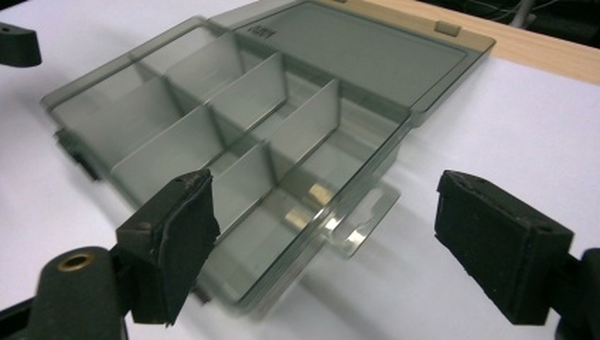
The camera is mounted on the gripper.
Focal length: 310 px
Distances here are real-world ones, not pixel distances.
Question: Between the spot at (115, 132) and the spot at (312, 126), how far is it? No need to be exact. Don't use digits.
Answer: Thirteen centimetres

Question: hey which is further back, the spot at (115, 132) or the spot at (197, 24)
Answer: The spot at (197, 24)

Question: Check which of the spot at (222, 132) and the spot at (232, 67) is farther from the camera.
Answer: The spot at (232, 67)

Question: Measure how far the spot at (222, 132) and the spot at (413, 235) are from each other. No need to be exact. Don't use digits.
Answer: Thirteen centimetres

Question: The spot at (197, 24) from the spot at (246, 179), distance? No need to be exact. Don't use digits.
Answer: Sixteen centimetres

Question: What is the distance between the camera and the spot at (312, 126)? No need to be exact. Don't use digits.
Answer: Nineteen centimetres

Question: does the spot at (413, 235) sit further than 20 centimetres away from the lens
Answer: Nope

